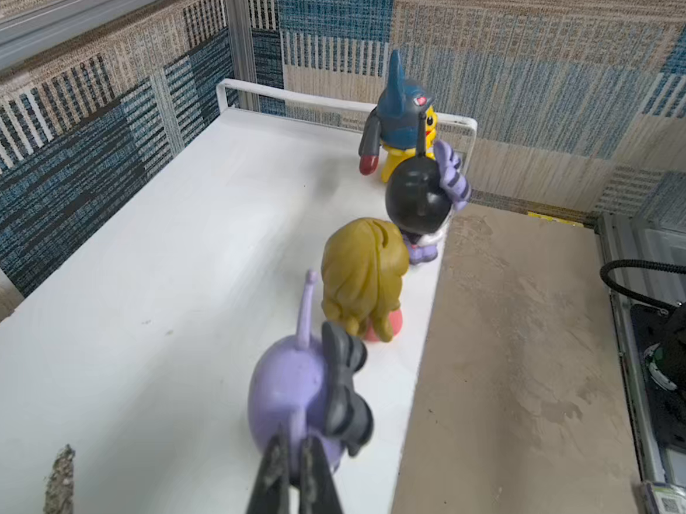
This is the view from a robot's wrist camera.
Is the camera closer to the lilac eared toy at (289, 382) than to the blonde girl at (362, 272)? Answer yes or no.
=> Yes
Does the shelf at (126, 292) appear closer to the camera than the surface at (170, 209) in this picture? Answer yes or no.
=> Yes
Work out which of the surface at (344, 394) and the surface at (423, 286) is closer to the camera.
=> The surface at (344, 394)
How far does the surface at (82, 474) lie from the point of view of this shot?
=> 141 millimetres
Is the surface at (286, 420) more remote from the camera than the surface at (70, 420)? Answer yes or no.
=> No
